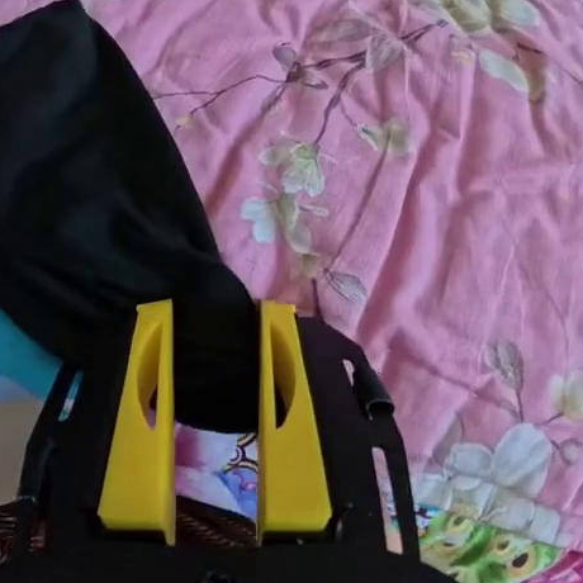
1. Could you estimate how far the spot at (274, 13) is from the camera?
0.209m
2. Check: the spot at (112, 463) nearer than 0.031m to camera?
no
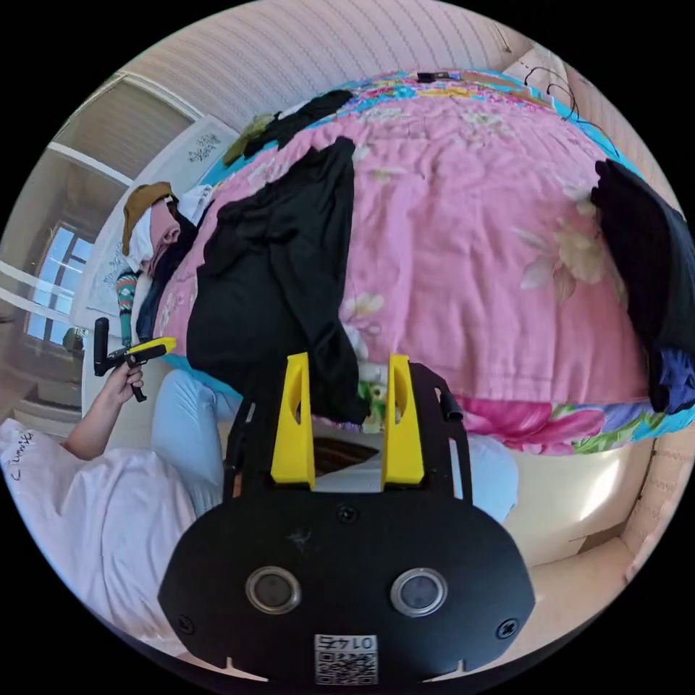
3. Could you estimate how far the spot at (379, 403) is from the camera?
0.200m
4. Check: the spot at (330, 182) nearer than 0.57m to camera?
yes
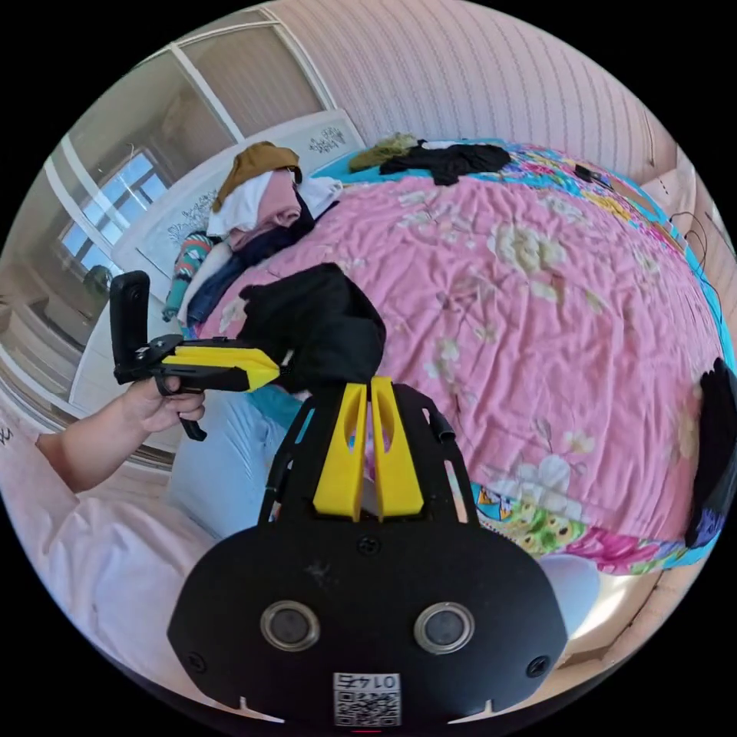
5. Could you estimate how far the spot at (238, 318) is from the camera?
0.430m
6. Check: the spot at (509, 524) nearer than 0.3m to camera?
yes
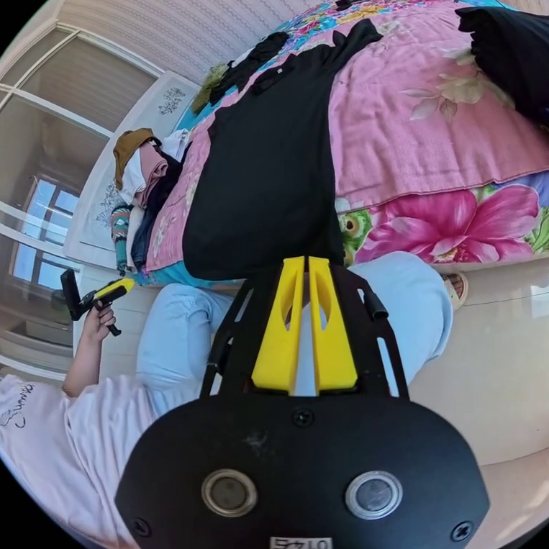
7. Could you estimate how far the spot at (360, 190) is from the camera?
0.210m
8. Check: the spot at (246, 179) nearer than 0.1m to camera?
no
